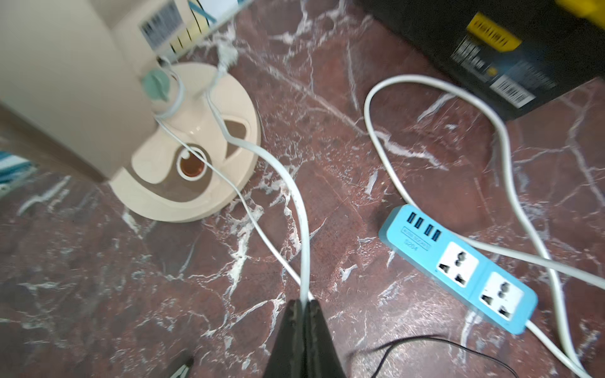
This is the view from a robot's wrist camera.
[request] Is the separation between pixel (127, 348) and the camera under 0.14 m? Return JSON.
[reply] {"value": false}
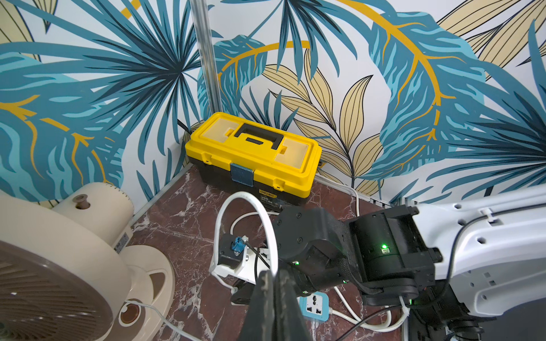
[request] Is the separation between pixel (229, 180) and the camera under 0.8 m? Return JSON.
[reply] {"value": true}
